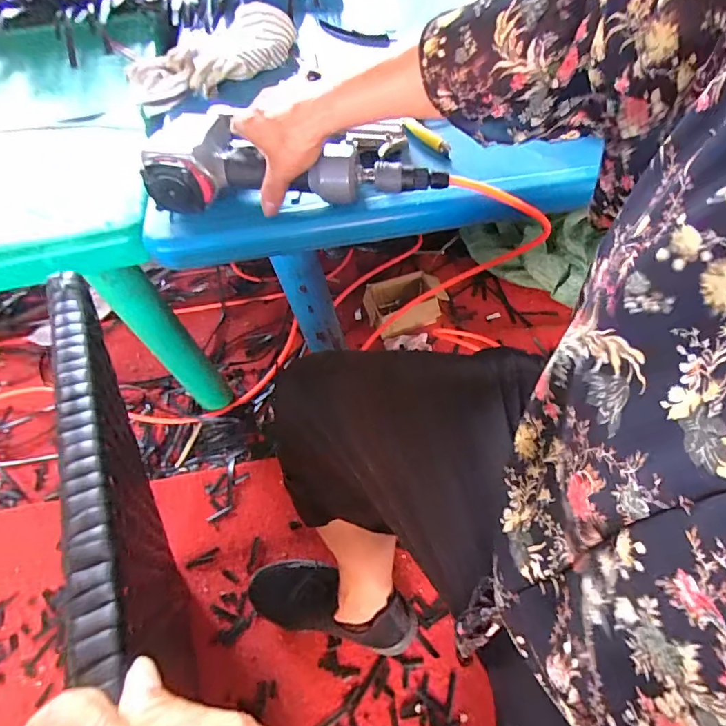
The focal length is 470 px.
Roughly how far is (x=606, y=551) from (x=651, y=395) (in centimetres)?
7.5

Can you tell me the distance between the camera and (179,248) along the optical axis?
47.9 centimetres

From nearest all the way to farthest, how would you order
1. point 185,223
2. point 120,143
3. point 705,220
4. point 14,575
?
point 705,220, point 185,223, point 120,143, point 14,575

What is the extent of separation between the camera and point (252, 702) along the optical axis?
0.702 m

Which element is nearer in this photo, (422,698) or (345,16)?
(422,698)

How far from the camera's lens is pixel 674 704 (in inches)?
6.62

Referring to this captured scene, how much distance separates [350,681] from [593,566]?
606 mm

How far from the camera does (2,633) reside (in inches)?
31.61

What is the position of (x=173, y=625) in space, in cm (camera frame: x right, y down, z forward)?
(-27.5, 39.0, 76.4)

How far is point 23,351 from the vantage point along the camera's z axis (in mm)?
1136

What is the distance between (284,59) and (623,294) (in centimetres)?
66.3

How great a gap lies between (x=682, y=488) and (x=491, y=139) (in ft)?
1.053

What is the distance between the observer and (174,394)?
3.277ft

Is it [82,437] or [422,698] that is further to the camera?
[422,698]

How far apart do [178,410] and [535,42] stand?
87.3 cm

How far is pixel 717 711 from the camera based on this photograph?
0.153 metres

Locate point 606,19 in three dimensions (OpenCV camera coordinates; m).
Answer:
(0.135, -0.190, 0.233)

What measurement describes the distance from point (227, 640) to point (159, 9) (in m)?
1.007

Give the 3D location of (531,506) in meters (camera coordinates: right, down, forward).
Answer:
(0.107, 0.088, 0.284)

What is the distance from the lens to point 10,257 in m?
0.514

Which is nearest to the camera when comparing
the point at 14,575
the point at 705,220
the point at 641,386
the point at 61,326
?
the point at 705,220

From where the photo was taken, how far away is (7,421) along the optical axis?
3.391 feet
